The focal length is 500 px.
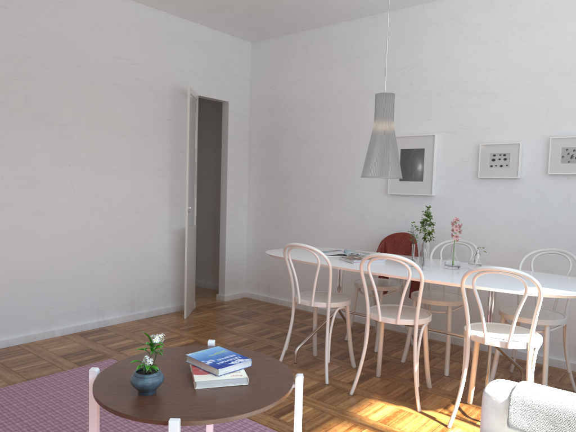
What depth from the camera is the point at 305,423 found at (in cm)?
272

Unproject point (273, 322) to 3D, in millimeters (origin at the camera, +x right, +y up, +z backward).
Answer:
(-142, -932, -4751)

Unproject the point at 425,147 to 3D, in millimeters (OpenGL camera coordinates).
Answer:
(1187, 665, -4306)

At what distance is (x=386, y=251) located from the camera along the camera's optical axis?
4.38m

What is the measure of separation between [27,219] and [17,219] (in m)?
0.07

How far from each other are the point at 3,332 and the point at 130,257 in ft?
3.92

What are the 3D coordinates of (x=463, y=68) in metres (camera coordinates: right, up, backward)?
(1.45, 1.29, -4.12)

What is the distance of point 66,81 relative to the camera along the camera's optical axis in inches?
160

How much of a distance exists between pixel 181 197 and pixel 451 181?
258 centimetres

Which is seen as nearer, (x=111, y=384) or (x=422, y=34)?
(x=111, y=384)

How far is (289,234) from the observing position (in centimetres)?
537

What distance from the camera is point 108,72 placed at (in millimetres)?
4328

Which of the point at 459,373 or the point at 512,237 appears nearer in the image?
the point at 459,373

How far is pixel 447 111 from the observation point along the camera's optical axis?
4219mm

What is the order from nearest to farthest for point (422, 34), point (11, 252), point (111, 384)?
point (111, 384) < point (11, 252) < point (422, 34)

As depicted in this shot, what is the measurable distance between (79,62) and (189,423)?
3.70 metres

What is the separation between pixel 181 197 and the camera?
5028 mm

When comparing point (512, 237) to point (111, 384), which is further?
point (512, 237)

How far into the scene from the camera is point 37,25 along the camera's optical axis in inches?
152

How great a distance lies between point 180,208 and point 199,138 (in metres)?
1.55

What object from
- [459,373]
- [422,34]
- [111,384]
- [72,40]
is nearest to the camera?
[111,384]

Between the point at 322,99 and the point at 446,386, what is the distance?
2.99 meters

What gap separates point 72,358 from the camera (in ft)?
11.9
